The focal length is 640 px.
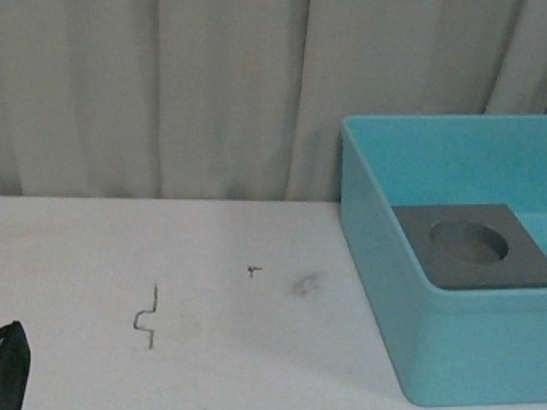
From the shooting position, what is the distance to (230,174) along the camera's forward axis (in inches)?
23.80

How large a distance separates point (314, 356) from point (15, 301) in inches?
9.11

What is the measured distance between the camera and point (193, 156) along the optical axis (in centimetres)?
58.6

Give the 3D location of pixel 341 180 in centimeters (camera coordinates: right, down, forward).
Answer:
(5.9, -2.1, 56.9)

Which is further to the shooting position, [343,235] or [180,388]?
[343,235]

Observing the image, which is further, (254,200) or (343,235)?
(254,200)

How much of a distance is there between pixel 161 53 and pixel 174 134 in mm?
80

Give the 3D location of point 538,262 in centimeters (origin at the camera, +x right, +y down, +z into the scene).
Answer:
(16.7, 3.7, 42.1)

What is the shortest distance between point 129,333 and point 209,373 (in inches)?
2.75

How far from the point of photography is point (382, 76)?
544 millimetres

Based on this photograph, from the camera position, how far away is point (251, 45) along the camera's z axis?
52.1 centimetres

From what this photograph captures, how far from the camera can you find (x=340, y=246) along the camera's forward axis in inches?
22.27

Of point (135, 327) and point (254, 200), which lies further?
point (254, 200)

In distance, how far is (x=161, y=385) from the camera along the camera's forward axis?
424 millimetres

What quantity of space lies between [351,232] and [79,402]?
0.26 metres

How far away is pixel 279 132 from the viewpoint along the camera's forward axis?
57.8 centimetres

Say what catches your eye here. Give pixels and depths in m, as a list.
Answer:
- box [477,340]: 0.383 m

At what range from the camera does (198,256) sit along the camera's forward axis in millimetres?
543
